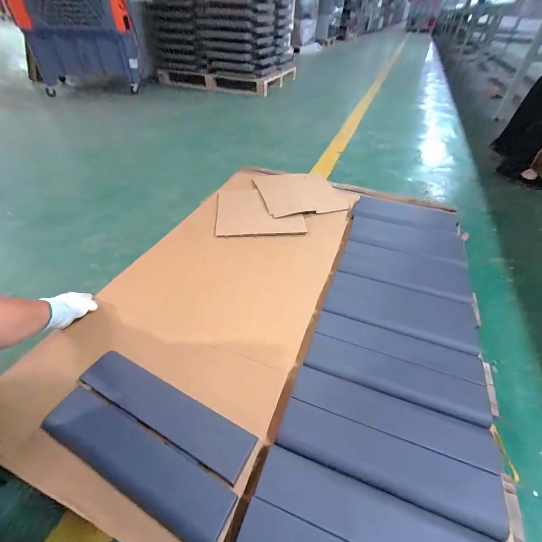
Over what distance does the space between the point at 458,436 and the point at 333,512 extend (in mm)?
237

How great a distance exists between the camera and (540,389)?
0.677m

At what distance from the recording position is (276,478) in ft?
1.376

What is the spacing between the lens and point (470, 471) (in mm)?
429

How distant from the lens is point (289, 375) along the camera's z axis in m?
0.557

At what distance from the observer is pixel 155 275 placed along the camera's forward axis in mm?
766

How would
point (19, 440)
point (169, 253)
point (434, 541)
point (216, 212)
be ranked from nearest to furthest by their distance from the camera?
point (434, 541), point (19, 440), point (169, 253), point (216, 212)

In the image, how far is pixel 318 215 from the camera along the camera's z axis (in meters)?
0.987

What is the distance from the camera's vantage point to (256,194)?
3.561 feet

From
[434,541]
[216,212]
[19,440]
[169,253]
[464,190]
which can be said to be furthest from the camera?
[464,190]

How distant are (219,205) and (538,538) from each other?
3.607 ft

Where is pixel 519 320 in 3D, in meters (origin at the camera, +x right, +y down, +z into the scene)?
(0.721, 0.145, 0.836)

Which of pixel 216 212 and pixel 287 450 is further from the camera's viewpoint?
pixel 216 212

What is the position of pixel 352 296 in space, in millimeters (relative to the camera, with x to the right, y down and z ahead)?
(196, 62, 692)

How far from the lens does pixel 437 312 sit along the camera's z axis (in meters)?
0.659

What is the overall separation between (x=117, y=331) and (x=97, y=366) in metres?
0.100

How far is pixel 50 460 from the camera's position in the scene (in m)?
0.440

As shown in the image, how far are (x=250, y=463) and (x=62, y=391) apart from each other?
0.363 m

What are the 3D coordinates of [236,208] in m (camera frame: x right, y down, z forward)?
(-0.122, -0.222, 1.026)

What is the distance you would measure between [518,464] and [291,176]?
3.575 feet

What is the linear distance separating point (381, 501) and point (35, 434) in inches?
21.28

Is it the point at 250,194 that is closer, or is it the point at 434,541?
the point at 434,541

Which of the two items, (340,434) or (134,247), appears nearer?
(340,434)
